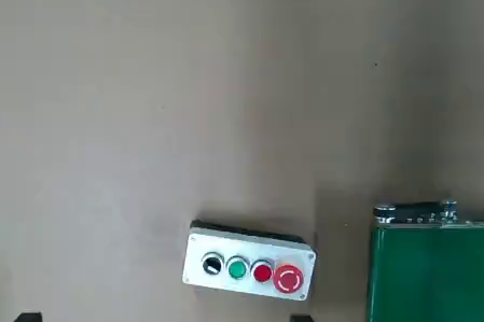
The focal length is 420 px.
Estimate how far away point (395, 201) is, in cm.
60.6
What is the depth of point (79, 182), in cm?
60.8
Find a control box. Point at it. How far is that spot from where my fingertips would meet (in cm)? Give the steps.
Where the fingertips would meet: pixel (169, 321), depth: about 15.6 cm
Control box: pixel (226, 257), depth: about 55.4 cm
Ahead = object depth - fingertip depth = 55.4 - 15.6 = 39.8 cm
Right of the fingertips: about 5.5 cm
Down from the fingertips: about 4.5 cm
Total distance = sqrt(ahead^2 + right^2 + down^2) = sqrt(39.8^2 + 5.5^2 + 4.5^2) = 40.4 cm
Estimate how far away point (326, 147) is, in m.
0.59
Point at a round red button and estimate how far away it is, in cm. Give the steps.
Position in the image: (289, 279)
Opposite edges: (277, 268), (298, 289)
Size in pixels = sqrt((298 - 277)^2 + (289 - 268)^2) = 30 px
Physical size: about 3.8 cm
Distance = focal length * physical size / size in pixels = 420 * 3.8 / 30 = 53.2 cm
